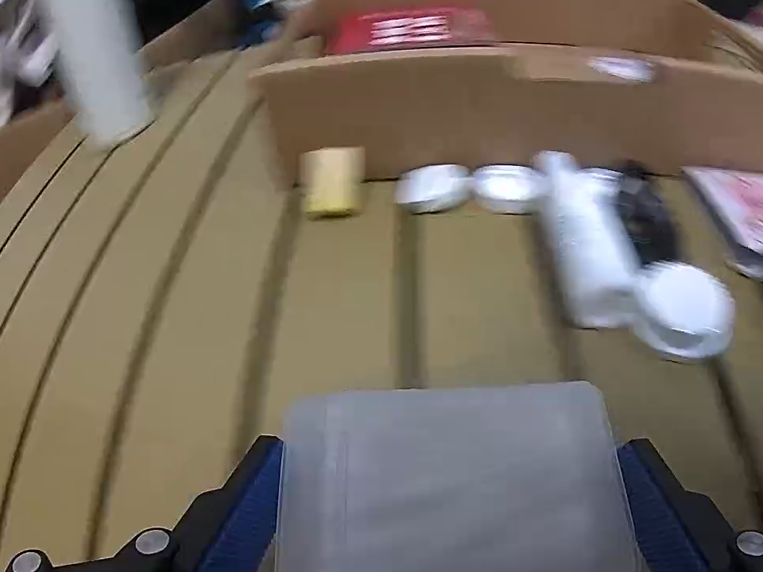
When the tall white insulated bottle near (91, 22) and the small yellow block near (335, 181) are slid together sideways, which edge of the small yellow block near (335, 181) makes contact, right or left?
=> left
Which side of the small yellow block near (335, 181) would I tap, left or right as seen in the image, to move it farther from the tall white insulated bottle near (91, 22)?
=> left
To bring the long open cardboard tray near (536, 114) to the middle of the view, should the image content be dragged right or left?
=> left
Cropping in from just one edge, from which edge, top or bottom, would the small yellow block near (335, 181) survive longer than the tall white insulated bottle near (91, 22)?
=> top
